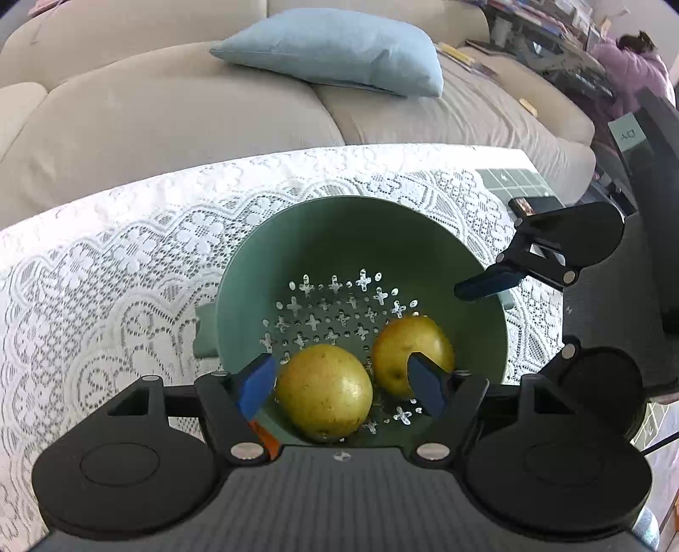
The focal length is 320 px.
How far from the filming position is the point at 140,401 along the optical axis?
76mm

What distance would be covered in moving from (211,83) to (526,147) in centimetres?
71.9

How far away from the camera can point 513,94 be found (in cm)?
80.6

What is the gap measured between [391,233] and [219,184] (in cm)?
21.3

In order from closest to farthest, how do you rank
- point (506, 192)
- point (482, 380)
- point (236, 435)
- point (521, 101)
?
point (236, 435)
point (482, 380)
point (506, 192)
point (521, 101)

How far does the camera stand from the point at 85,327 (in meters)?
0.220

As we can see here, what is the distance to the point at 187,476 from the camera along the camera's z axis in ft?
0.153

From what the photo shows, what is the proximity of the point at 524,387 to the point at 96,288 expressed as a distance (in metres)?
0.339

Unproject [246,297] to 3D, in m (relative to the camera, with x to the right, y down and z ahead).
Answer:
(-0.066, 0.010, 0.213)

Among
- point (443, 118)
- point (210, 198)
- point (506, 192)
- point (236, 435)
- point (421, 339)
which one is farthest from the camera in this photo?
point (443, 118)

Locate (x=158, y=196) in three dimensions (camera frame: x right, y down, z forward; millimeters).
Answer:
(-212, -101, 314)

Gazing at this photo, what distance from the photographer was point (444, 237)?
0.808 ft

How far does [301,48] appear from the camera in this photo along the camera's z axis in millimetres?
455

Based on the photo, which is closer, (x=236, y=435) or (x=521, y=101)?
(x=236, y=435)

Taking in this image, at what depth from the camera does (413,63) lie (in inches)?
18.31

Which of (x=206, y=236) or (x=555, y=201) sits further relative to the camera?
(x=555, y=201)

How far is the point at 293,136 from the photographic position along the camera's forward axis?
43.4 cm

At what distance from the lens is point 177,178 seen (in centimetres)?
33.4

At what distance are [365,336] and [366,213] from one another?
0.104 metres

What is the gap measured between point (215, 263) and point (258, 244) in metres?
0.094

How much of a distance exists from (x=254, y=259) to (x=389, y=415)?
0.157 m

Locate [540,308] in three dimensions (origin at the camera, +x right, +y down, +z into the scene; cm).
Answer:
(24.0, 2.9, 32.7)

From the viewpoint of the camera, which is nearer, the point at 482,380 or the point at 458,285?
the point at 482,380
